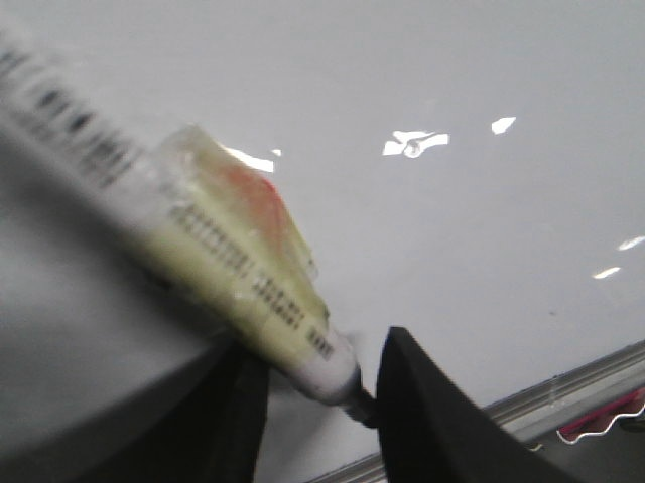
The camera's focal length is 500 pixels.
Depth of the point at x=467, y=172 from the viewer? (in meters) Maybe 0.145 m.
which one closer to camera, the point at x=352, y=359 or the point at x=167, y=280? Pretty sure it's the point at x=167, y=280.
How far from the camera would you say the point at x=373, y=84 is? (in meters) Roughly 0.124 m from the viewpoint.
